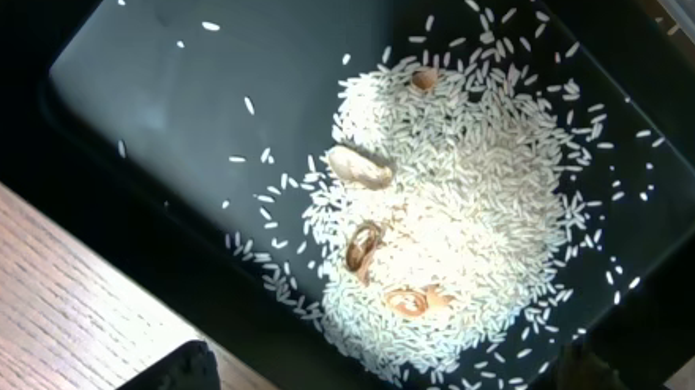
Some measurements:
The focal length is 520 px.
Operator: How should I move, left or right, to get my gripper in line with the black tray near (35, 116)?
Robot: left
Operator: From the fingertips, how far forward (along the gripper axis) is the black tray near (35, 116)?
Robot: about 12.0 cm
